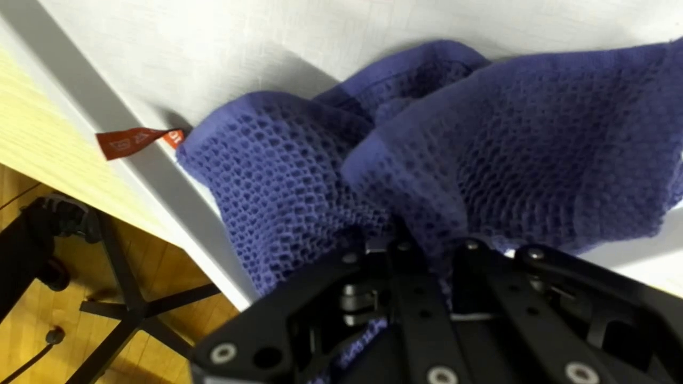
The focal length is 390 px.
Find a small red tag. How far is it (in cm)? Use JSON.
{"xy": [121, 143], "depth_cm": 16.7}
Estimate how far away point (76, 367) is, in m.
1.778
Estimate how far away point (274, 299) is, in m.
0.101
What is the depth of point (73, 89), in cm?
18.2
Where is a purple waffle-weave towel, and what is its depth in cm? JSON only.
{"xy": [515, 151], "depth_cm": 15.0}
